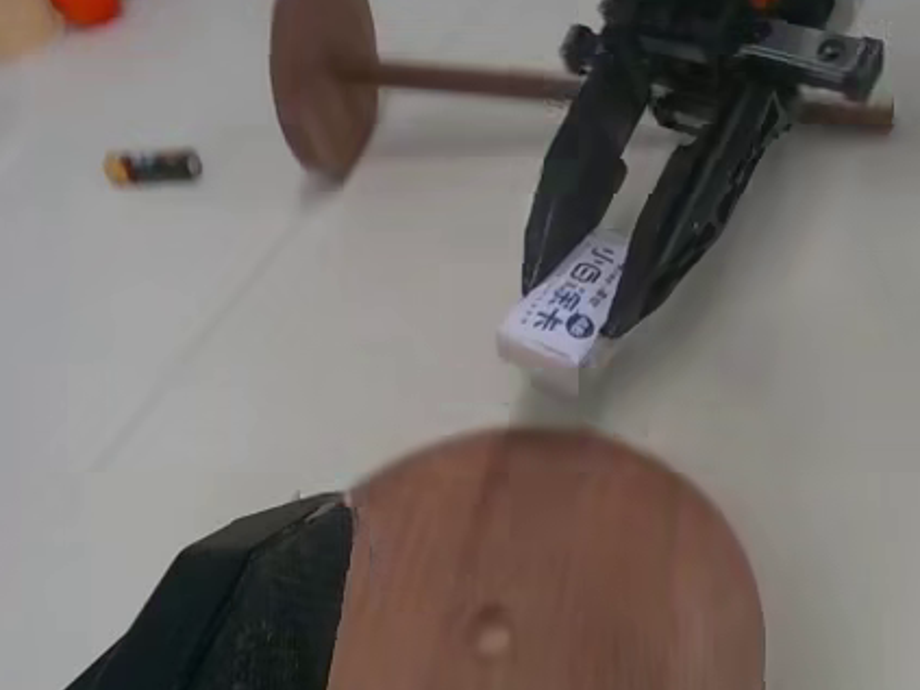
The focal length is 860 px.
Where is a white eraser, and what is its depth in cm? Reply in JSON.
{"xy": [546, 334], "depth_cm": 24.3}
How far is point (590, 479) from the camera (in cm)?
24.9
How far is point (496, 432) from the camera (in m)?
0.266
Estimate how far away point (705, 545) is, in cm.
23.1
